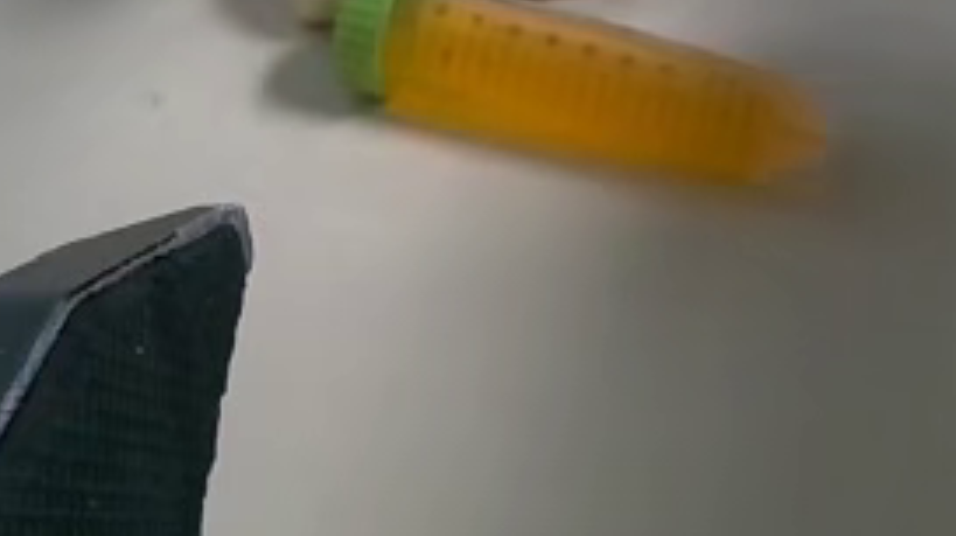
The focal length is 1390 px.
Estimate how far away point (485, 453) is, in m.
0.245
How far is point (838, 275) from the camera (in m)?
0.295
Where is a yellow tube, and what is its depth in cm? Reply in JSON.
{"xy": [467, 61], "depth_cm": 31.1}
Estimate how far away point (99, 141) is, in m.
0.301
